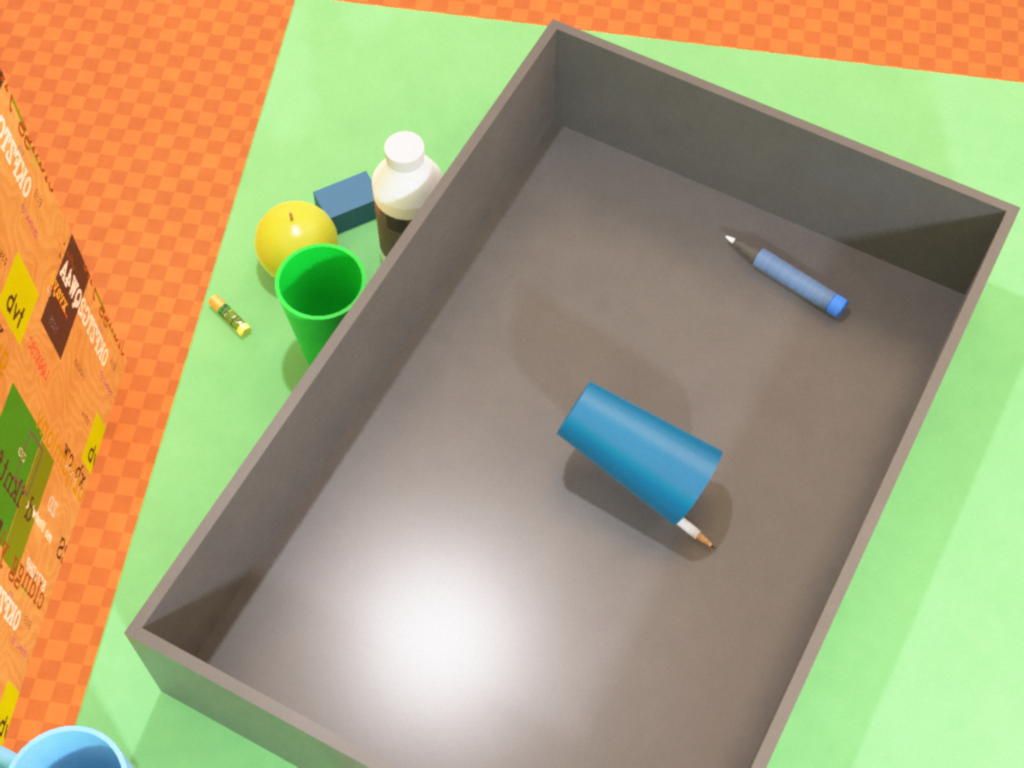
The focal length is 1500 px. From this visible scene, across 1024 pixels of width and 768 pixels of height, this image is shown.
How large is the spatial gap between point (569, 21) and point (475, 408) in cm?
139.6

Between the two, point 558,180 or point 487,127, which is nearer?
point 487,127

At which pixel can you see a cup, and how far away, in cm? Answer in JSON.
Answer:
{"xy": [318, 292], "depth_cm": 118.1}

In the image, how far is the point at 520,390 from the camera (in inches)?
46.80

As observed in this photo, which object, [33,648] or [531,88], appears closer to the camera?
[531,88]

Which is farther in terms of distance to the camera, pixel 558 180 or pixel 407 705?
pixel 558 180

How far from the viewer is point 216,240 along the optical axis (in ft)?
7.270

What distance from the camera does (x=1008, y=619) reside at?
109.9 centimetres

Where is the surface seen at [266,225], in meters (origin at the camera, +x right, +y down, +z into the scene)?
(-0.197, -0.127, 1.200)

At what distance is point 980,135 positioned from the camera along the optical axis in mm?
1321

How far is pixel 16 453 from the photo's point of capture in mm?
1763

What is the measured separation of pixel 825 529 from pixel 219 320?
1.676 feet

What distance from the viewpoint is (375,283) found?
43.24 inches

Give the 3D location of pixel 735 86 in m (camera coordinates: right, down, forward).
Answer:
(0.201, -0.268, 1.348)

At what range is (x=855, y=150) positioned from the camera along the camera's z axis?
116.2 cm

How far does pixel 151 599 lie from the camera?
976mm

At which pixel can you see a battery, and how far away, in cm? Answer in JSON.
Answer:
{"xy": [229, 315], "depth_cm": 121.3}

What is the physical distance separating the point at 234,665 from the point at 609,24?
160.5cm

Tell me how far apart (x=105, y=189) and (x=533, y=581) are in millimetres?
1385
